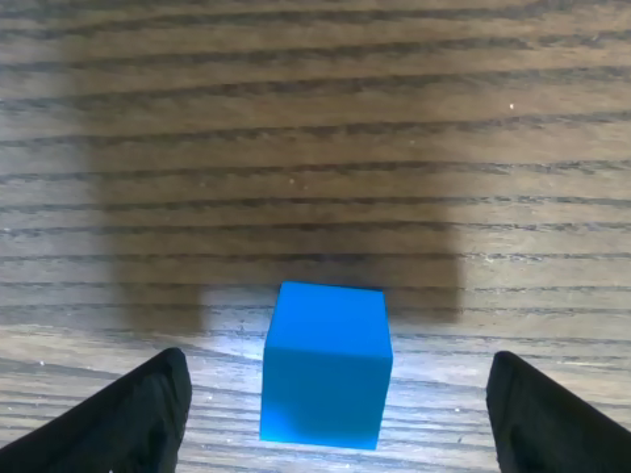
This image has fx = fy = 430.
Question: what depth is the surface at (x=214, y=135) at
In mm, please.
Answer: It's about 100 mm away.

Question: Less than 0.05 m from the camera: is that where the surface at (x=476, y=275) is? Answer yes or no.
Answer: no

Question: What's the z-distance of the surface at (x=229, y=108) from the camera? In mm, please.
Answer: Around 98 mm.

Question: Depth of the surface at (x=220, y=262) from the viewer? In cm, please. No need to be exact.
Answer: That's 11 cm.

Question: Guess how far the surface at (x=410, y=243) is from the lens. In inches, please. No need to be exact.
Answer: Estimated at 4 in.

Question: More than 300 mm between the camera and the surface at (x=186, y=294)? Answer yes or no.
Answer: no

